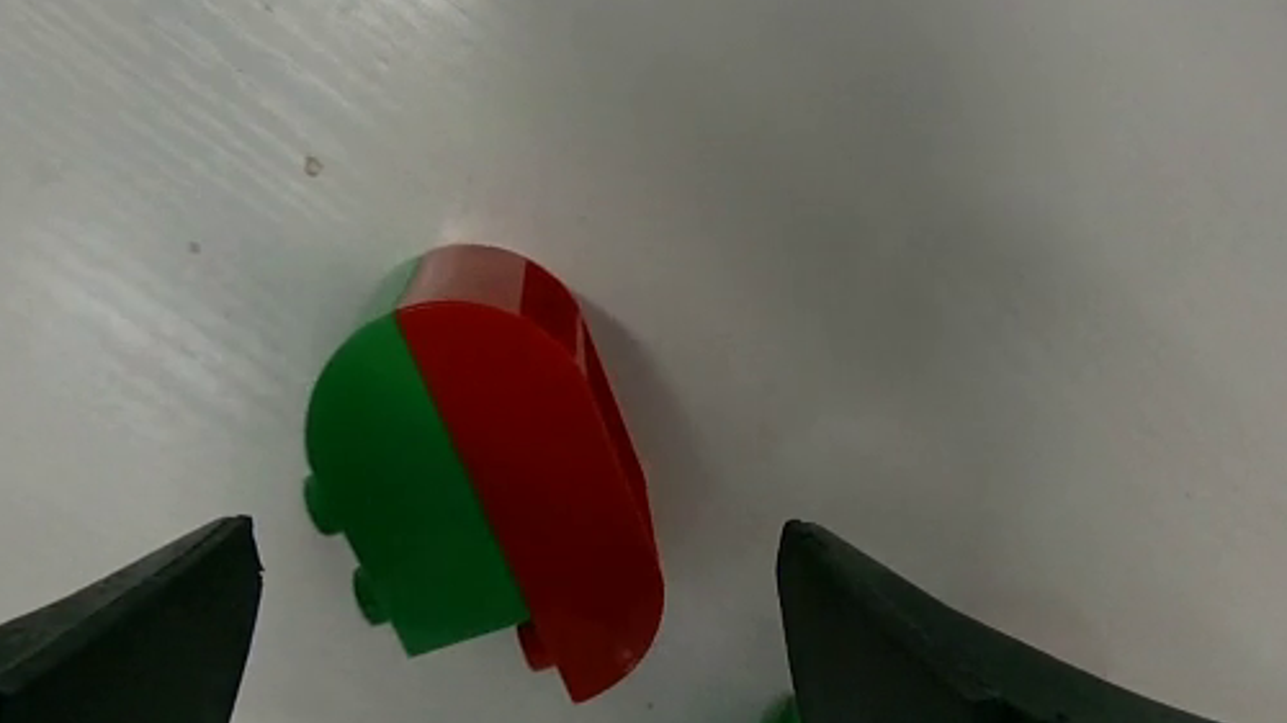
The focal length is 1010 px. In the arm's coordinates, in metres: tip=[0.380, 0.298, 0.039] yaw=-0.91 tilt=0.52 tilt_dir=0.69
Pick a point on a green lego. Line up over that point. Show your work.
Green lego: at (389, 487)
Where the gripper would land: (513, 544)
Offset right in the image ≈ -0.015 m
Offset up in the image ≈ 0.014 m
Image right, in the arm's axes = (cos(yaw), sin(yaw)) = (cos(-0.91), sin(-0.91)) = (0.614, -0.790)
Image up, in the arm's axes = (-sin(yaw), cos(yaw)) = (0.790, 0.614)
Move = offset right · image right + offset up · image up = -0.015 · (0.614, -0.790) + 0.014 · (0.790, 0.614) = (0.002, 0.020) m
Target = tip + move = (0.380, 0.298) + (0.002, 0.020) = (0.382, 0.318) m
Distance to move = √(0.002² + 0.020²) = 0.02010 m
Already lined up (within 0.02 m)? 0.02010 ≥ 0.02, so no
